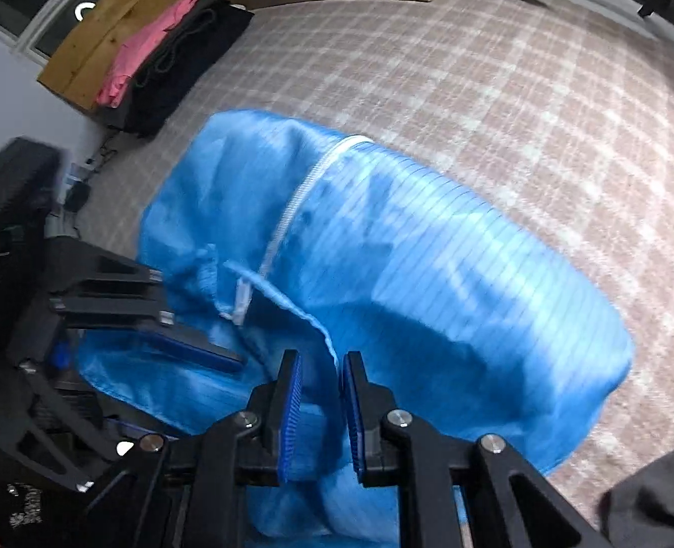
Looking through the camera, point 206,399 is about 14.5 cm away.
In terms of distance to the camera, between point 77,172 and point 143,41 the larger belongs to point 77,172.
Looking at point 94,87 and point 208,381, the camera sits closer to point 208,381.
